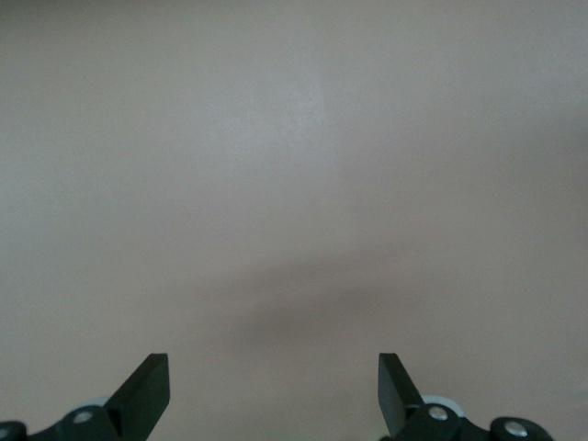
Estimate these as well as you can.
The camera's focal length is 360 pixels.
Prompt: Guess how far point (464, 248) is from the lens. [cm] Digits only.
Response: 56.4

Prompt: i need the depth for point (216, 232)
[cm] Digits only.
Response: 56.8

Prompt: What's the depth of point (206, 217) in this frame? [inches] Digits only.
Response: 22.2

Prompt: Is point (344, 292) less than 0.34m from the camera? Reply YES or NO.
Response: NO.

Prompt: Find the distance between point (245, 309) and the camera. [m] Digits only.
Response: 0.587

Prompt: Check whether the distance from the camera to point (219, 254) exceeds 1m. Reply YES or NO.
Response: NO.

